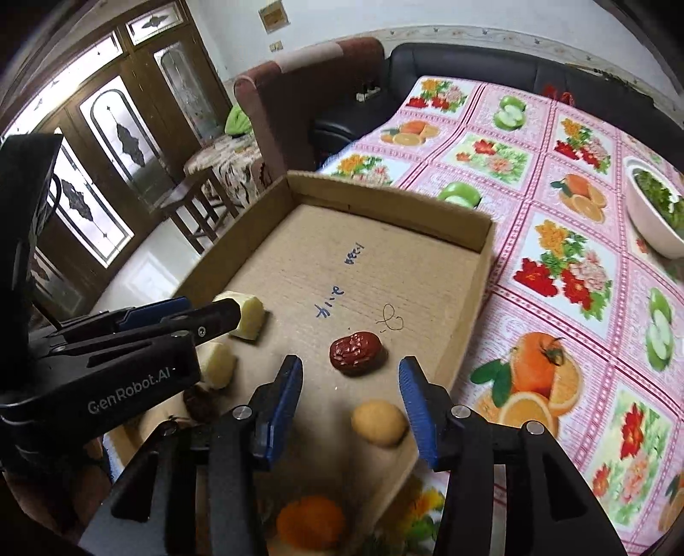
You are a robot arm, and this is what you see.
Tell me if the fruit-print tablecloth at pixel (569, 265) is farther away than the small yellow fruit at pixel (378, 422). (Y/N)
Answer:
Y
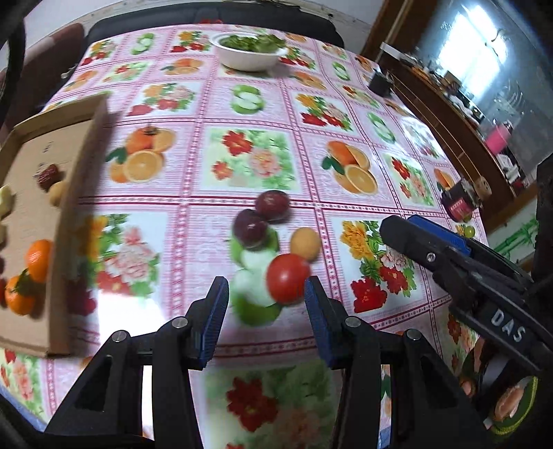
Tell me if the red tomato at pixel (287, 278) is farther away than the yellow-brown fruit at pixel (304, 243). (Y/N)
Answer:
N
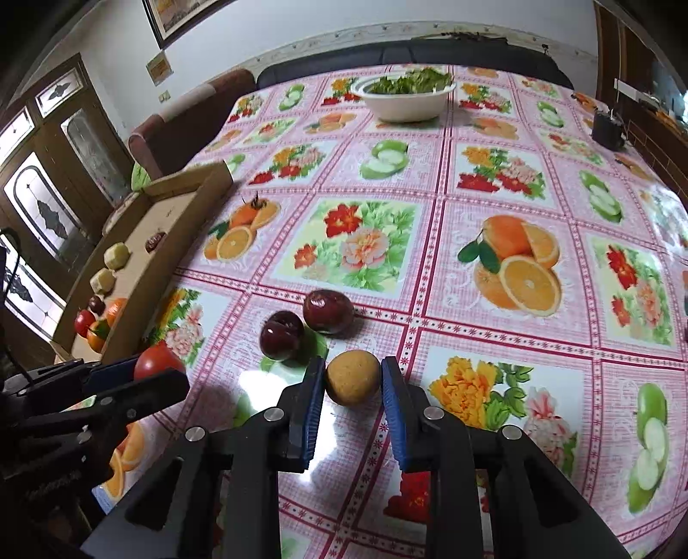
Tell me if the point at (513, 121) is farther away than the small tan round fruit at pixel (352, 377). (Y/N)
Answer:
Y
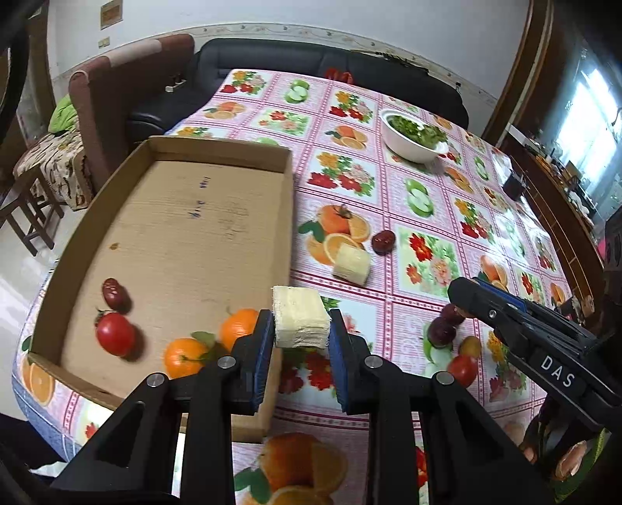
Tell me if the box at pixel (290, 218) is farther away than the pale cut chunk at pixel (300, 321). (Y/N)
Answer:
Y
